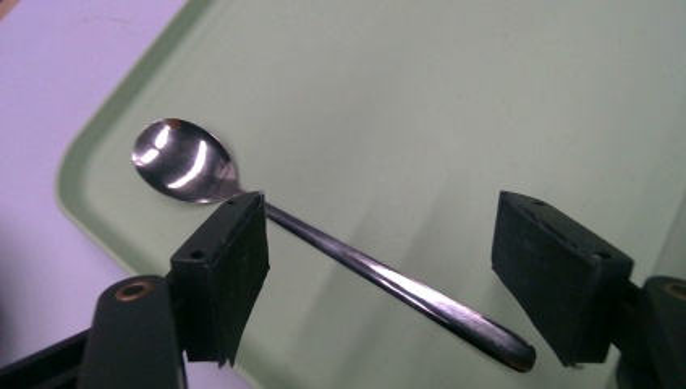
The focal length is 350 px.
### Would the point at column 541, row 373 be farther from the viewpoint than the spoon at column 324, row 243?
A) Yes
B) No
B) No

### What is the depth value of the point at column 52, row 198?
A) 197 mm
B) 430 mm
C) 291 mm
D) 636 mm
A) 197 mm

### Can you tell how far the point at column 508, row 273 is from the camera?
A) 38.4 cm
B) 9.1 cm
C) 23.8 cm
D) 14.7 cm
B) 9.1 cm

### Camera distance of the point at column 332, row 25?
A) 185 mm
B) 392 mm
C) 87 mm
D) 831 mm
A) 185 mm

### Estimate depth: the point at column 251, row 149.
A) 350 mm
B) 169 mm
B) 169 mm

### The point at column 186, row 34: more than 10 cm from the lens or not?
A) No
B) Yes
B) Yes

